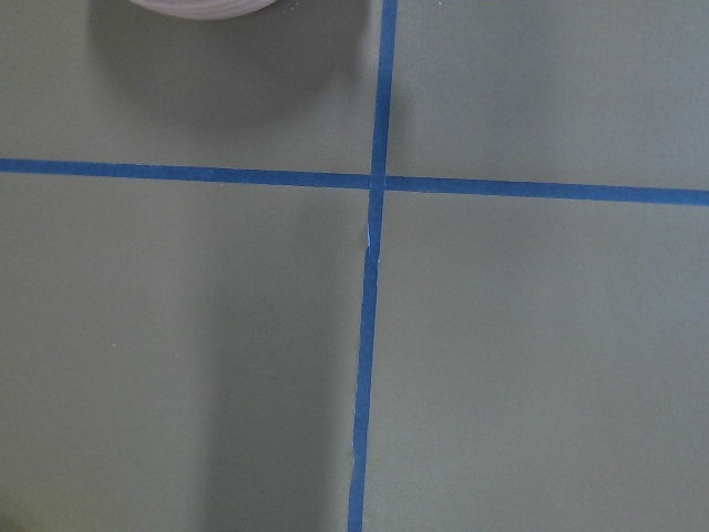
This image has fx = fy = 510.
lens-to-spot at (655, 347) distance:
340 mm
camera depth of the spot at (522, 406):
345 mm
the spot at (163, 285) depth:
365 mm
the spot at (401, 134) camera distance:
355 mm
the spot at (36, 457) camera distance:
370 mm
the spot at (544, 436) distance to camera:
344 mm
